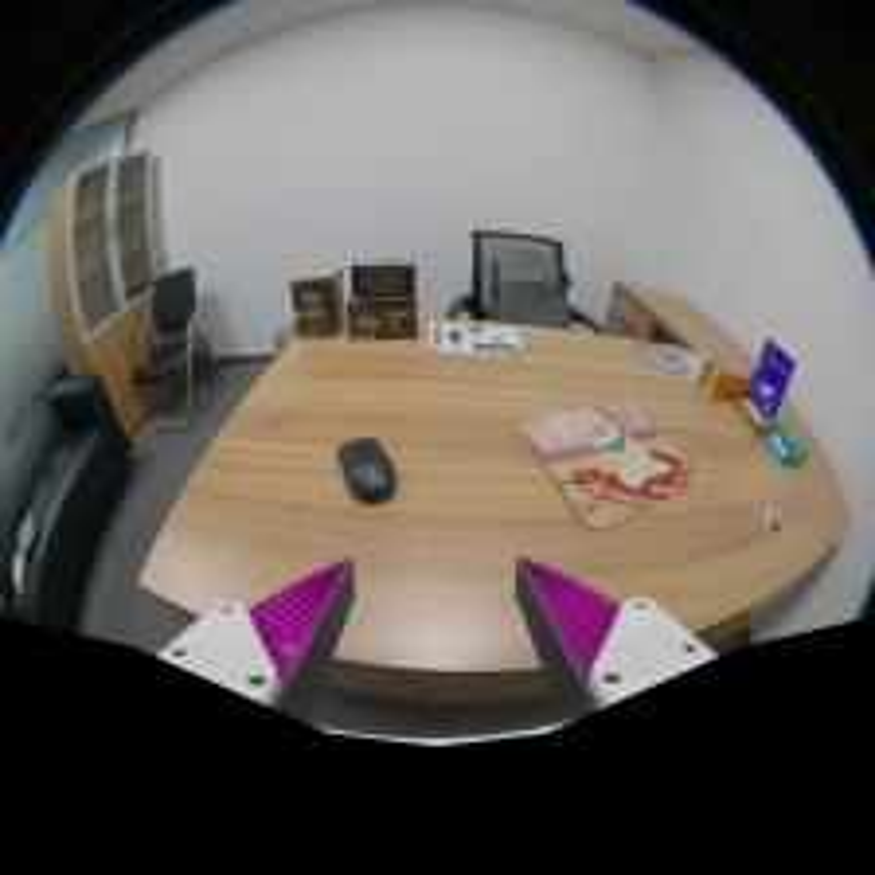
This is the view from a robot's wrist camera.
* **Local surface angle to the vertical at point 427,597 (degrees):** 90 degrees
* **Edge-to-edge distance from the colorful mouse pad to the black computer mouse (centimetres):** 19.7 cm
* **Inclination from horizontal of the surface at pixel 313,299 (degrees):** 89 degrees
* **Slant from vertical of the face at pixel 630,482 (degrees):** 90 degrees
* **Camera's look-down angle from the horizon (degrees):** 42 degrees
